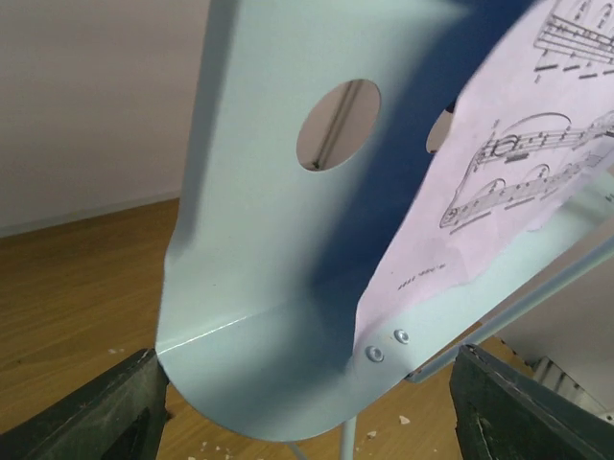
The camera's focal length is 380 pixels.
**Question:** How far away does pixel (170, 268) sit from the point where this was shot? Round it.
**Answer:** approx. 8 cm

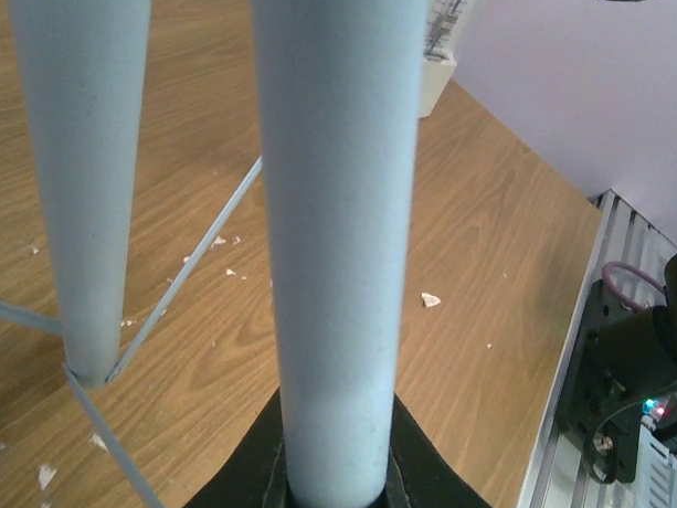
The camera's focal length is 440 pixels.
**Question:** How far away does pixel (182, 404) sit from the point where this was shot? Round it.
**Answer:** approx. 22 cm

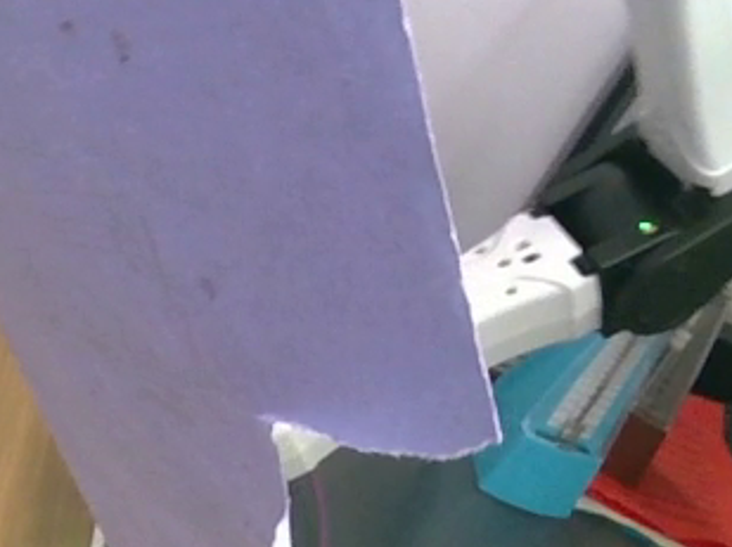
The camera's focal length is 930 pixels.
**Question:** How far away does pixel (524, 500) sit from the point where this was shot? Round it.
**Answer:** approx. 80 cm

